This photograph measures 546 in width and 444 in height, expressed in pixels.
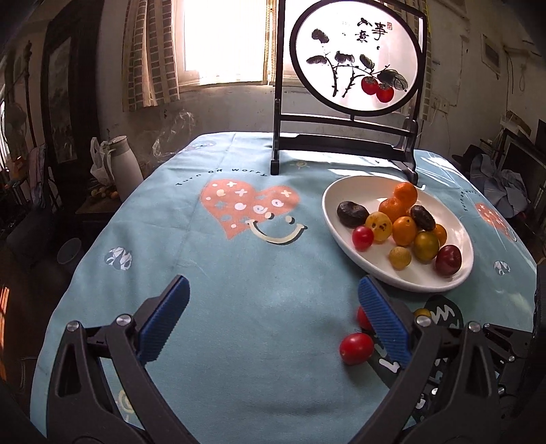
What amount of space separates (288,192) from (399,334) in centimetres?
30.0

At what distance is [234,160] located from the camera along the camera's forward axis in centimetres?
45.7

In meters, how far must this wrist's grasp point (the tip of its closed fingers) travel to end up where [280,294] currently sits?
0.084

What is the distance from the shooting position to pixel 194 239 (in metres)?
0.248

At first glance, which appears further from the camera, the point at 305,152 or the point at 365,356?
the point at 305,152

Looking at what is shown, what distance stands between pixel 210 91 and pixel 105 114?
76.6 cm

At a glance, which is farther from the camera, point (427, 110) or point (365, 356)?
point (427, 110)

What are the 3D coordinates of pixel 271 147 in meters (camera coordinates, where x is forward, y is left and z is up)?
(0.527, 0.005, 0.179)

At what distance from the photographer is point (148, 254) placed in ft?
0.723

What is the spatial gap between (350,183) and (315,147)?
156mm

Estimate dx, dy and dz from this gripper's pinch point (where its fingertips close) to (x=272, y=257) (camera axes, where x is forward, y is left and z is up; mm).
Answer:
(111, 0, -13)

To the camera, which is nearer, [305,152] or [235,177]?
[235,177]

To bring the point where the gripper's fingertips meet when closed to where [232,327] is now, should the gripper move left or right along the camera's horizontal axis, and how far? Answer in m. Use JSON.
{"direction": "left", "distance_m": 0.036}

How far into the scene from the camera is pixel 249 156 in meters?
0.475

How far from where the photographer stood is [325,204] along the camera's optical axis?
0.907ft

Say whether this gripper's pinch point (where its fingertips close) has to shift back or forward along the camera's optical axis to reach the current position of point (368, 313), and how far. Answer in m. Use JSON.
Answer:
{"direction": "back", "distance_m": 0.035}

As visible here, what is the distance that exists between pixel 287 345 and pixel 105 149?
38.18 inches

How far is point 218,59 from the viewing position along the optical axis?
2.653 ft

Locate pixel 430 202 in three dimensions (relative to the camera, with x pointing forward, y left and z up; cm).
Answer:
(31.5, -29.7, 2.7)

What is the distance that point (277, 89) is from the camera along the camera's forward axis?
0.380 m

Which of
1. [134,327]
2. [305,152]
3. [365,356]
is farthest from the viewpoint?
[305,152]

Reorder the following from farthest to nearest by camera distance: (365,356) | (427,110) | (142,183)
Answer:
(427,110) > (142,183) > (365,356)

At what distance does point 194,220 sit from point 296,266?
5.89 inches

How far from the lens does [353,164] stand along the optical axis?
472 millimetres

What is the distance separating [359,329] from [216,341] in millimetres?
135

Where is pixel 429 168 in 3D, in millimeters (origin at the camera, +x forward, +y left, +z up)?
(493, -472, 146)

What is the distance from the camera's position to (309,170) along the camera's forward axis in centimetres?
42.2
